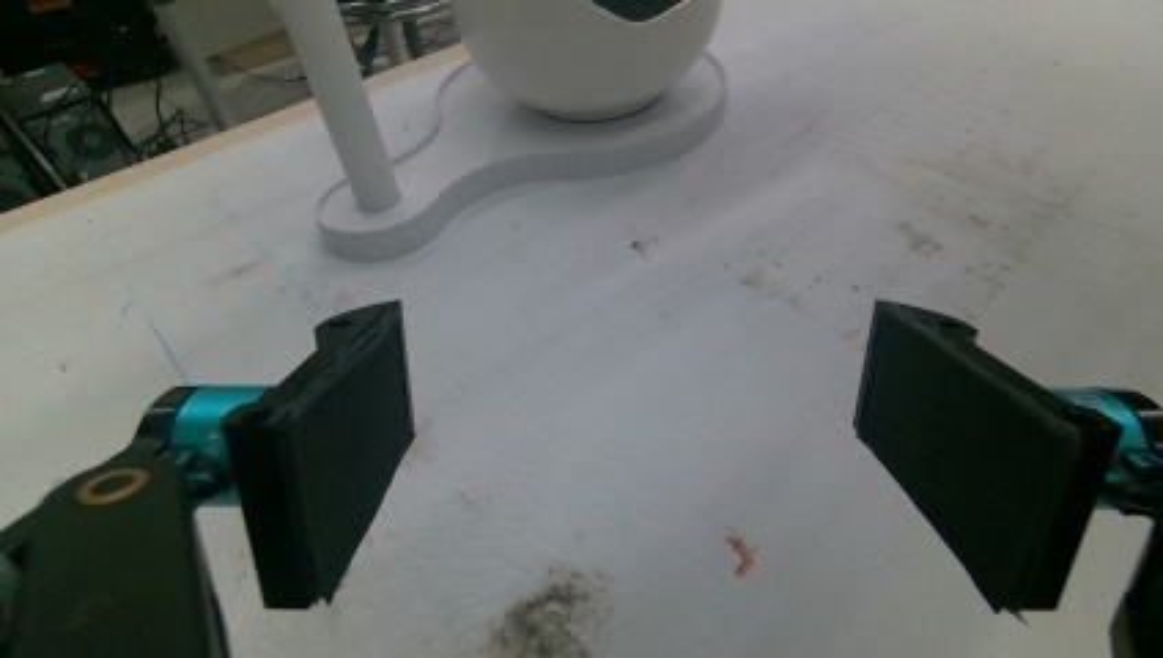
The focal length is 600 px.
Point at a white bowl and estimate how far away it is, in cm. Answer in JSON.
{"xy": [582, 61], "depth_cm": 27.0}
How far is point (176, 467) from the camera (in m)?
0.07
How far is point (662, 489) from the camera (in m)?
0.18
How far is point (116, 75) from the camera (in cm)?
208.6
